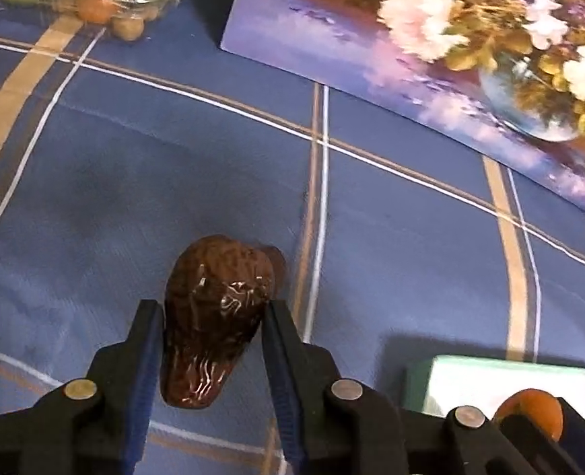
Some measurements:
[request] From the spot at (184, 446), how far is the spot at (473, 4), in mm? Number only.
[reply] 379
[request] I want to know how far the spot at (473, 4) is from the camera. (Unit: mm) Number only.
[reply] 284
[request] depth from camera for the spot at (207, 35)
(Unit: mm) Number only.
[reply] 325
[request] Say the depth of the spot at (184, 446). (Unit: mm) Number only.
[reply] 197
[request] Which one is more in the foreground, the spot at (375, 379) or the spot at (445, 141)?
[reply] spot at (375, 379)
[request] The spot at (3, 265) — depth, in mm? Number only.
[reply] 188
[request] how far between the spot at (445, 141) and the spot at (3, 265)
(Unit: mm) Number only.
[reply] 389
